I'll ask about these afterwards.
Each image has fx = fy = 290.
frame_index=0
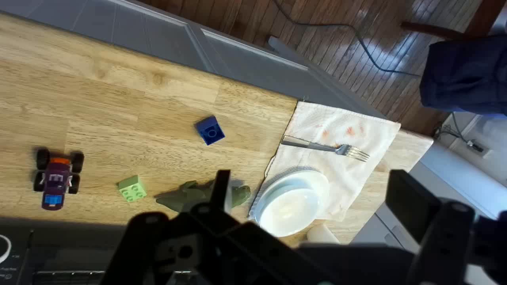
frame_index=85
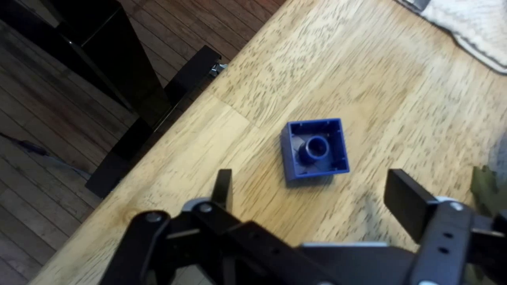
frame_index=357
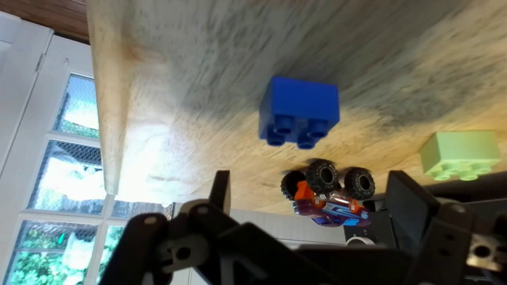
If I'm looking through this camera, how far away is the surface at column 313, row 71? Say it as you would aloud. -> Thirteen centimetres.
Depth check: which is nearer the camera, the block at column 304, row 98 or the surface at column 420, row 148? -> The block at column 304, row 98.
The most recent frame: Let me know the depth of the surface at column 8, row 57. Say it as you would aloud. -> One hundred thirty-five centimetres.
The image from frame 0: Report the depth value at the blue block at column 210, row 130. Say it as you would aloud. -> Forty-five centimetres.
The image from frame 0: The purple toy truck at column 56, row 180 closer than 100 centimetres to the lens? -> Yes.
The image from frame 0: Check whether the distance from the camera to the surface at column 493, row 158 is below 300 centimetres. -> Yes.
